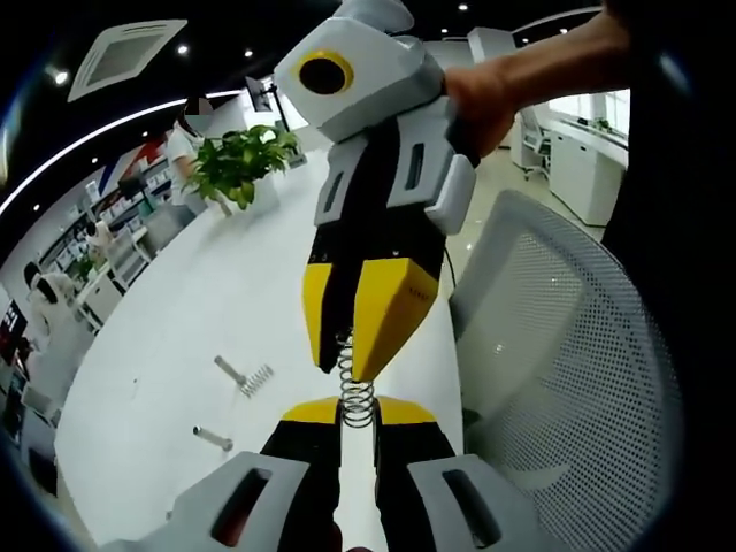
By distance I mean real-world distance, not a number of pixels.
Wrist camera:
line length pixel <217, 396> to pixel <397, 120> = 36.5 centimeters
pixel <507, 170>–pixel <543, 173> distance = 52.6 centimeters
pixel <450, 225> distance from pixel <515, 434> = 23.5 centimeters
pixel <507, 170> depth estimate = 259.5 centimeters
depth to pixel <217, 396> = 27.2 centimeters
